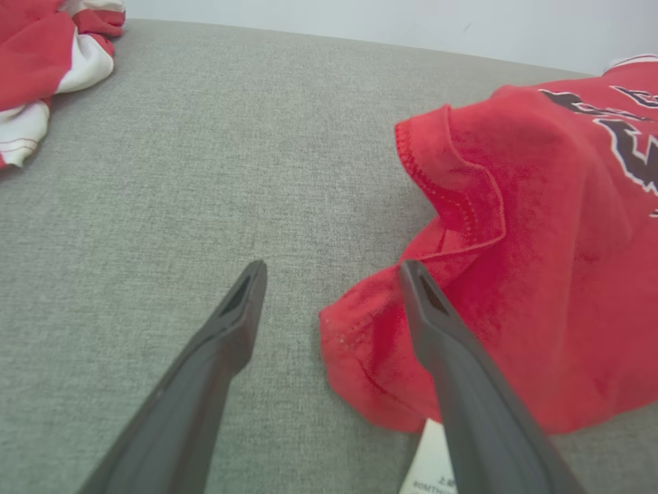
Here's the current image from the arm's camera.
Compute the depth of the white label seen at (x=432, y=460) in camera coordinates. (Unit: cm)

10.6 centimeters.

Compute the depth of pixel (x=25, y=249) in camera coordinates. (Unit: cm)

13.3 centimeters.

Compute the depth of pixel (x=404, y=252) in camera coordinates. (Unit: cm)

13.7 centimeters.

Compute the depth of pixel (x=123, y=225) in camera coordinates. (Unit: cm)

14.6 centimeters.

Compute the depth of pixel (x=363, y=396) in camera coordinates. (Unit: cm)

11.3 centimeters.

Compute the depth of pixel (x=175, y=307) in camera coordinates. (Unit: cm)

12.7 centimeters.

